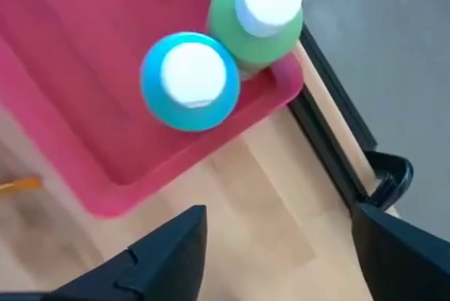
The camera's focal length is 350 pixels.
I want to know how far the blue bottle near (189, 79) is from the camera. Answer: Approximately 149 mm.
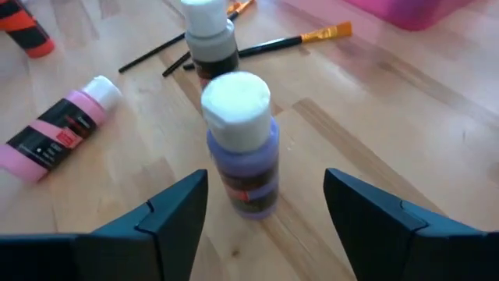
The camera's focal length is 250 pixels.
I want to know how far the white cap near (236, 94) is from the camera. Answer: Approximately 95 mm.
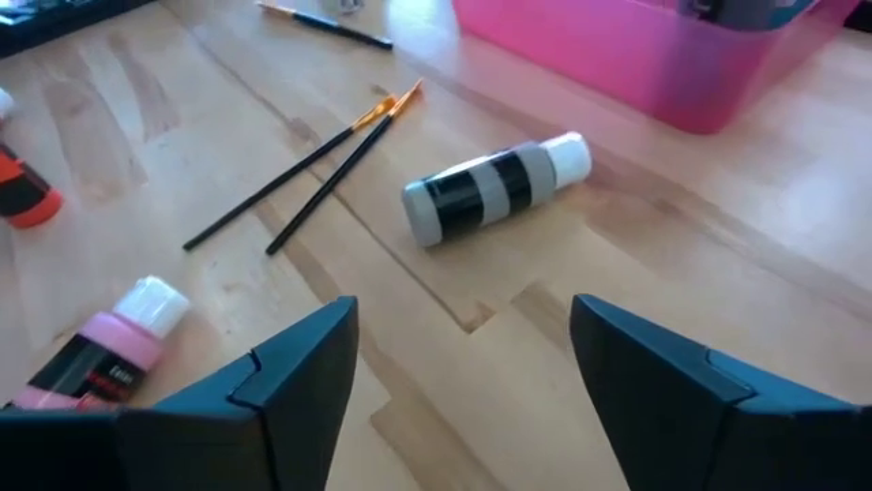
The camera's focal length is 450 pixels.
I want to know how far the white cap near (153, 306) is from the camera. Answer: Approximately 206 mm.
